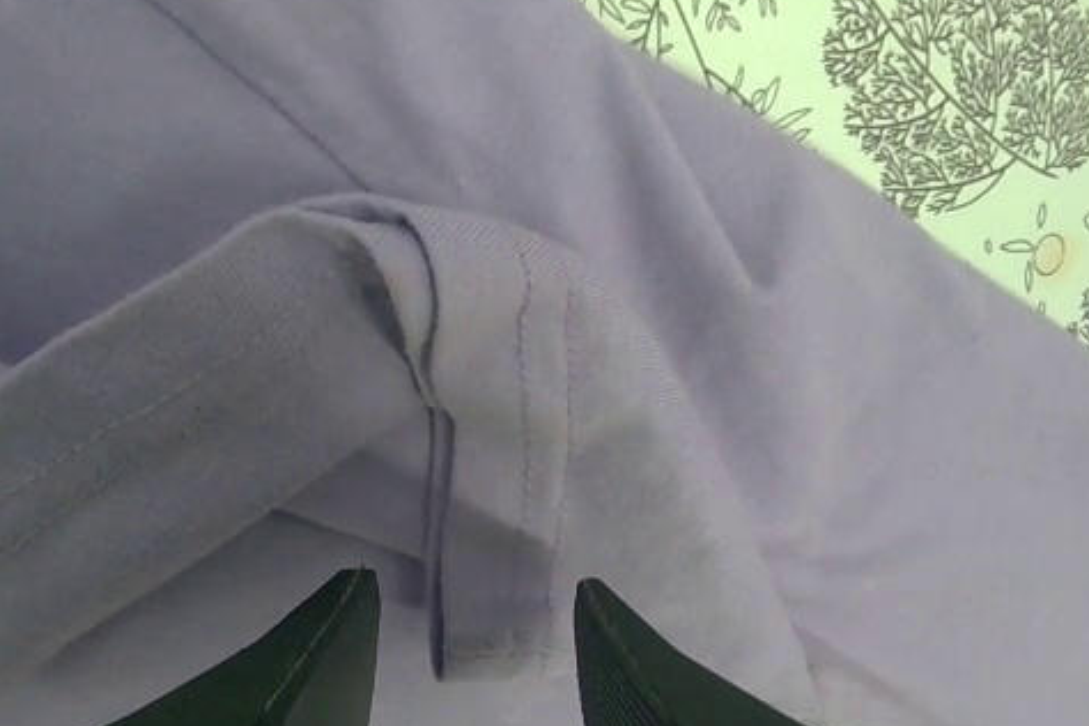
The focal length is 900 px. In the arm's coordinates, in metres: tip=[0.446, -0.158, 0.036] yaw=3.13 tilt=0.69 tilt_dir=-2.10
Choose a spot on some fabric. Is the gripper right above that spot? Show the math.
Fabric: at (214, 267)
Spot straight below the gripper: (447, 576)
Offset right in the image ≈ -0.036 m
Offset up in the image ≈ 0.054 m
Image right, in the arm's axes = (cos(yaw), sin(yaw)) = (cos(3.13), sin(3.13)) = (-1.000, 0.012)
Image up, in the arm's axes = (-sin(yaw), cos(yaw)) = (-0.012, -1.000)
Move = offset right * image right + offset up * image up = -0.036 * (-1.000, 0.012) + 0.054 * (-0.012, -1.000) = (0.035, -0.054) m
Target = tip + move = (0.446, -0.158) + (0.035, -0.054) = (0.481, -0.212) m
Distance to move = sqrt(0.035^2 + (-0.054)^2) = 0.064 m
Lined up (within 0.02 m)? 0.064 >= 0.02, so no
